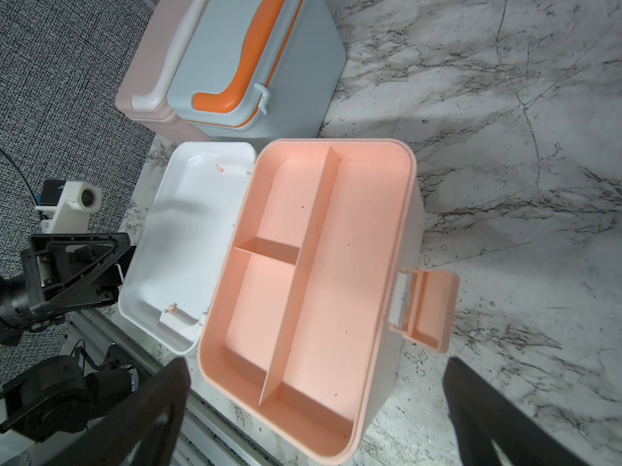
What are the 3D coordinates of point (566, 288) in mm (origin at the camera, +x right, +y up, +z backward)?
(229, -46, -230)

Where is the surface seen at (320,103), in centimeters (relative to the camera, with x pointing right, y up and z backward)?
(1.5, 18.6, -39.9)

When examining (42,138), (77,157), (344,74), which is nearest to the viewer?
(344,74)

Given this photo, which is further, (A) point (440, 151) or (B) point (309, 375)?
(A) point (440, 151)

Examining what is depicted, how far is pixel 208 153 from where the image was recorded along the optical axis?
1.191 feet

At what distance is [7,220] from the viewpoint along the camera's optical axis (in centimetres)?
55.0

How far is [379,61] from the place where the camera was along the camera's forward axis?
399 mm

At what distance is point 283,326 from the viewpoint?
0.207 metres

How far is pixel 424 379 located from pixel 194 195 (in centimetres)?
34.5

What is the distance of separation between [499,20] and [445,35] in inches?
2.47

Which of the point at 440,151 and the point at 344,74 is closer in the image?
the point at 440,151

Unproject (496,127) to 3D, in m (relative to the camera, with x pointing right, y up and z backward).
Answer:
(0.213, 0.113, -0.292)

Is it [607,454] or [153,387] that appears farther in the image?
[607,454]

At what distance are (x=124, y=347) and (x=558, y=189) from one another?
2.302 ft

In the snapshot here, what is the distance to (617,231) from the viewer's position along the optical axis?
8.77 inches

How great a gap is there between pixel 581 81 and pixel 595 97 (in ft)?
0.073

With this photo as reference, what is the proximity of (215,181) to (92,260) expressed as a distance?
6.11 inches

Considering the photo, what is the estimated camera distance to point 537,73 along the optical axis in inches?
11.26

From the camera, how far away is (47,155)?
22.80 inches

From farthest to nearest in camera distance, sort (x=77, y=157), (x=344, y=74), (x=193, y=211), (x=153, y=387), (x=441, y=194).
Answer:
(x=77, y=157) > (x=344, y=74) > (x=193, y=211) > (x=441, y=194) > (x=153, y=387)

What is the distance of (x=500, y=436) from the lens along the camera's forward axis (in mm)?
68

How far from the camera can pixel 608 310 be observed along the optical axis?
0.703ft

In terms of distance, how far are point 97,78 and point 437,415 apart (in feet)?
2.915
